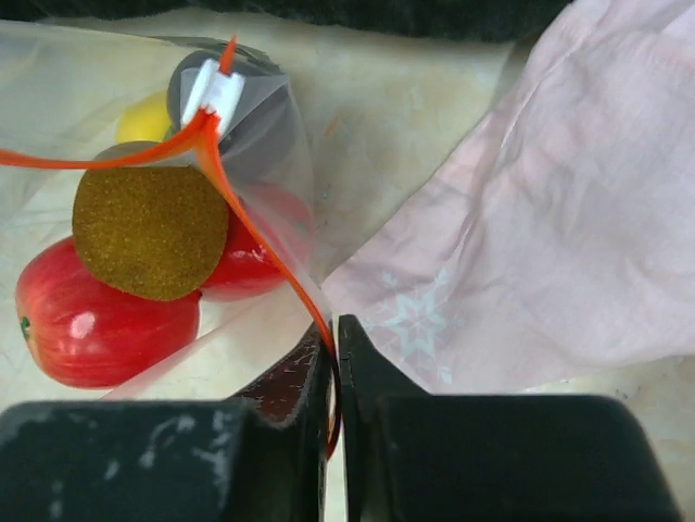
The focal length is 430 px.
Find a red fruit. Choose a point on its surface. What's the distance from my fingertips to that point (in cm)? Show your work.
Where the fingertips would meet: at (336, 322), depth ≈ 14.9 cm
Red fruit: at (92, 336), depth ≈ 16.1 cm
Ahead = object depth − fingertip depth = 16.1 − 14.9 = 1.2 cm
Right of the fingertips ≈ -9.4 cm
Down from the fingertips ≈ 0.7 cm
Total distance = √(ahead² + right² + down²) = √(1.2² + (-9.4)² + 0.7²) = 9.5 cm
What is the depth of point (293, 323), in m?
0.276
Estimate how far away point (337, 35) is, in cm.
28.5
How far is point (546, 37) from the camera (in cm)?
20.8
